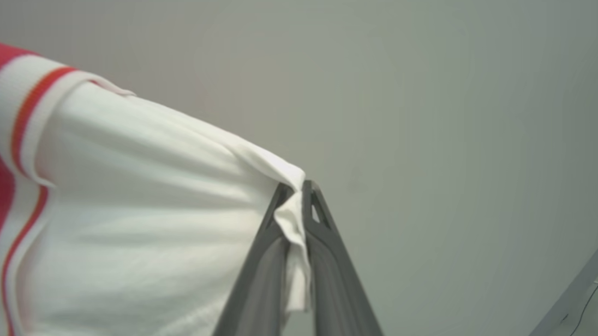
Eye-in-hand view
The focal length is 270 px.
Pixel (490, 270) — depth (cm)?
The camera is 33.0 cm from pixel (490, 270).
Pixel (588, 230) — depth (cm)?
The camera is 32.4 cm from pixel (588, 230).
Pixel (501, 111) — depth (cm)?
The camera is 28.0 cm from pixel (501, 111).
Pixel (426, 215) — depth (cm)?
The camera is 31.0 cm from pixel (426, 215).
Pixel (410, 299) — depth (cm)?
The camera is 33.8 cm from pixel (410, 299).
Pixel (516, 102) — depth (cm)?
The camera is 27.9 cm from pixel (516, 102).
